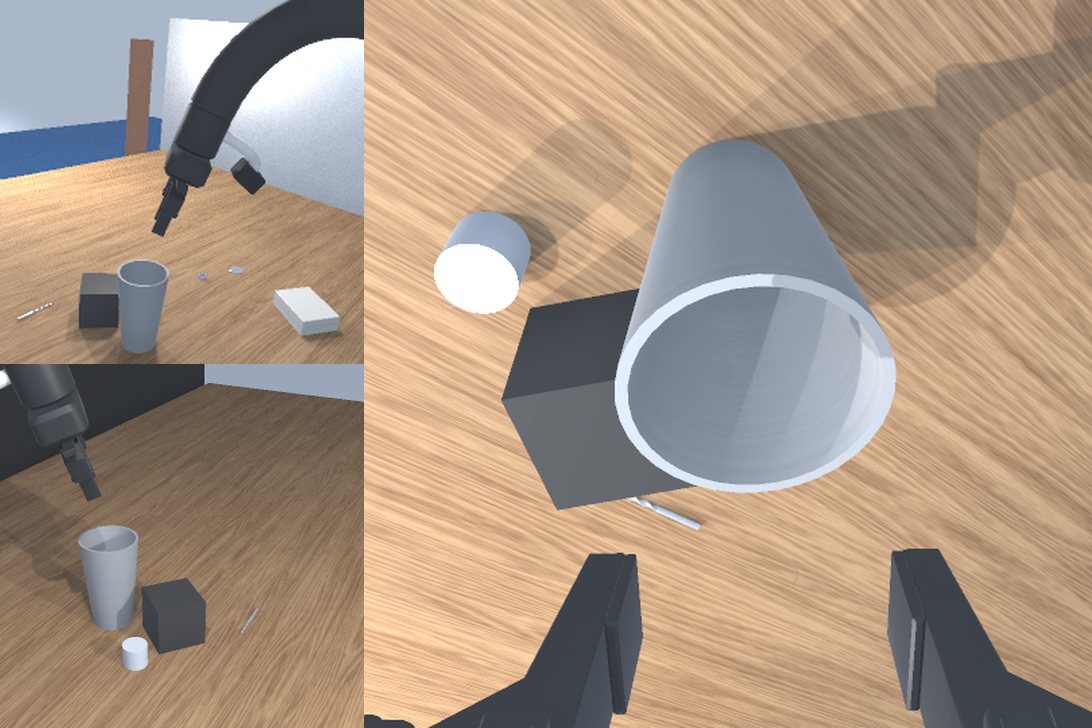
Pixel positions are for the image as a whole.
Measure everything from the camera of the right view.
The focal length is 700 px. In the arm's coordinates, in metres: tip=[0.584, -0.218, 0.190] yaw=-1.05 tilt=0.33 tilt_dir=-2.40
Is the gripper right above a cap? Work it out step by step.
Cap: at (483, 263)
Where the gripper would land: (720, 169)
Error right in the image ≈ -0.080 m
Error up in the image ≈ -0.020 m
Image right, in the arm's axes = (cos(yaw), sin(yaw)) = (cos(-1.05), sin(-1.05)) = (0.498, -0.867)
Image up, in the arm's axes = (-sin(yaw), cos(yaw)) = (0.867, 0.498)
Move = error right × image right + error up × image up = -0.080 × (0.498, -0.867) + (-0.020) × (0.867, 0.498) = (-0.057, 0.059) m
Target = tip + move = (0.584, -0.218) + (-0.057, 0.059) = (0.527, -0.159) m
Length of the move = √((-0.057)² + 0.059²) = 0.082 m
Lined up (within 0.02 m)? 0.082 ≥ 0.02, so no
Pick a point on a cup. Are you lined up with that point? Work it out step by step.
Cup: at (748, 349)
Where the gripper would land: (720, 169)
Error right in the image ≈ 0.005 m
Error up in the image ≈ -0.040 m
Image right, in the arm's axes = (cos(yaw), sin(yaw)) = (cos(-1.05), sin(-1.05)) = (0.498, -0.867)
Image up, in the arm's axes = (-sin(yaw), cos(yaw)) = (0.867, 0.498)
Move = error right × image right + error up × image up = 0.005 × (0.498, -0.867) + (-0.040) × (0.867, 0.498) = (-0.032, -0.024) m
Target = tip + move = (0.584, -0.218) + (-0.032, -0.024) = (0.552, -0.242) m
Length of the move = √((-0.032)² + (-0.024)²) = 0.040 m
Lined up (within 0.02 m)? 0.040 ≥ 0.02, so no
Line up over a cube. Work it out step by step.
Cube: at (579, 403)
Where the gripper would land: (720, 169)
Error right in the image ≈ -0.051 m
Error up in the image ≈ -0.057 m
Image right, in the arm's axes = (cos(yaw), sin(yaw)) = (cos(-1.05), sin(-1.05)) = (0.498, -0.867)
Image up, in the arm's axes = (-sin(yaw), cos(yaw)) = (0.867, 0.498)
Move = error right × image right + error up × image up = -0.051 × (0.498, -0.867) + (-0.057) × (0.867, 0.498) = (-0.075, 0.016) m
Target = tip + move = (0.584, -0.218) + (-0.075, 0.016) = (0.509, -0.202) m
Length of the move = √((-0.075)² + 0.016²) = 0.077 m
Lined up before moving (within 0.02 m)? 0.077 ≥ 0.02, so no
